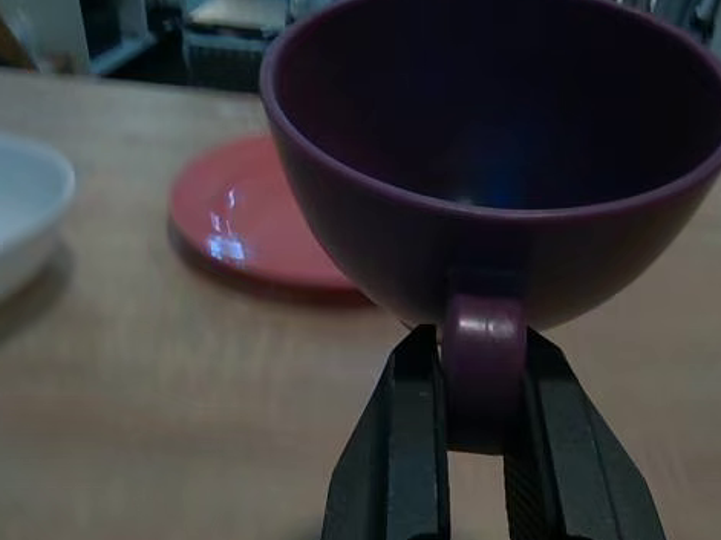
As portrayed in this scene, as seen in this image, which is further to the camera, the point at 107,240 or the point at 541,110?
the point at 107,240

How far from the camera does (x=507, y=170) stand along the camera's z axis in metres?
0.168

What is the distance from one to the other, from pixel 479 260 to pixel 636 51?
3.03 inches

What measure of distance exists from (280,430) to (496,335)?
0.641 ft

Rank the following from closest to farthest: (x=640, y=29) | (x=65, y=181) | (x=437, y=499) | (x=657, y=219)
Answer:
(x=437, y=499) < (x=657, y=219) < (x=640, y=29) < (x=65, y=181)

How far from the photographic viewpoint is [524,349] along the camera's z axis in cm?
8.6

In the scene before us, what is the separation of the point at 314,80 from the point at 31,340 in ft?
0.763

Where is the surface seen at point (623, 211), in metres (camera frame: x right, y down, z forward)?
(0.037, -0.008, 0.085)

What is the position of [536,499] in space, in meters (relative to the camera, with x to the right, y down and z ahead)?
(0.021, 0.027, 0.073)

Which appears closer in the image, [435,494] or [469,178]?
[435,494]

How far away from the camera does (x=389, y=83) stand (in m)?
0.155

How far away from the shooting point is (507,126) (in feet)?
0.535

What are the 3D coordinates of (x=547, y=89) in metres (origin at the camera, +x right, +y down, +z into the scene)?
(0.047, -0.046, 0.154)

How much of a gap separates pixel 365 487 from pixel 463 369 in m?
0.022

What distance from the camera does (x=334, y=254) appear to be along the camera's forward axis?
0.117 metres

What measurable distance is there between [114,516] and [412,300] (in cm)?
17.6

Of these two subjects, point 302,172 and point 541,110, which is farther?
point 541,110

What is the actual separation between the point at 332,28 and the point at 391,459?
0.101m

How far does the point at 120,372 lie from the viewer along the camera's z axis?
0.287 metres

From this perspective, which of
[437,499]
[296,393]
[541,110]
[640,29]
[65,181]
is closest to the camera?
[437,499]

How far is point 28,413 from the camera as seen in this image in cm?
26.6

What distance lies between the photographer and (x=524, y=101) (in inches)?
6.23

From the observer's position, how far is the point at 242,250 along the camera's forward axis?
0.356 m
